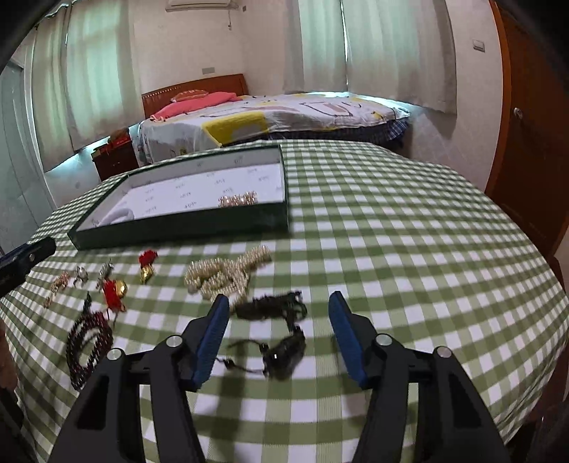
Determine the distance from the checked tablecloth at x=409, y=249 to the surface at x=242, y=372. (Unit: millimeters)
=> 183
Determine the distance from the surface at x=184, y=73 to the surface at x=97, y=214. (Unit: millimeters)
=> 2694
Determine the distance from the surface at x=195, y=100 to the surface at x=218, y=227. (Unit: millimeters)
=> 2277
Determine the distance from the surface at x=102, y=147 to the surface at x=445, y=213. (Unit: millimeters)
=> 2491
